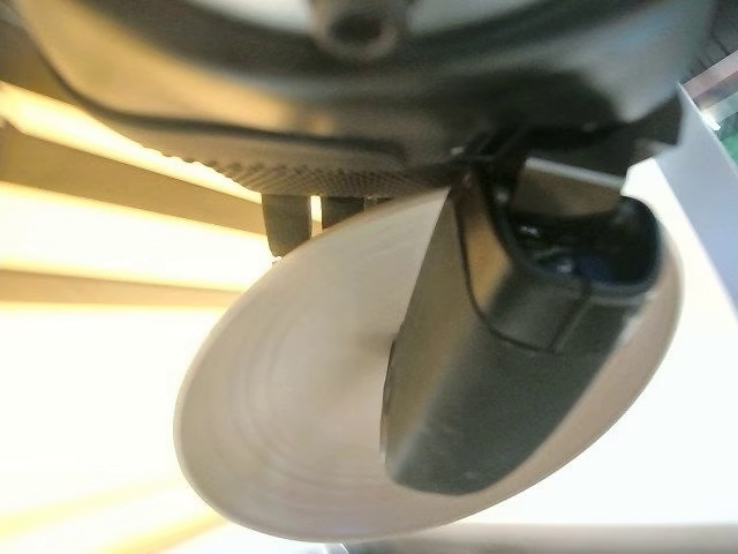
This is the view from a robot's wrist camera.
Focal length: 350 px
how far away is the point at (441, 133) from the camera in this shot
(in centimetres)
5.4
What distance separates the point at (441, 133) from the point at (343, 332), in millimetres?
93
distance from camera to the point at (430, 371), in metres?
0.069
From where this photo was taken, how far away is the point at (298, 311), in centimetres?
11.4
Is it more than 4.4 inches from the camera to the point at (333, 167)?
Nope
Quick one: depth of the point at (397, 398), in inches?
3.4
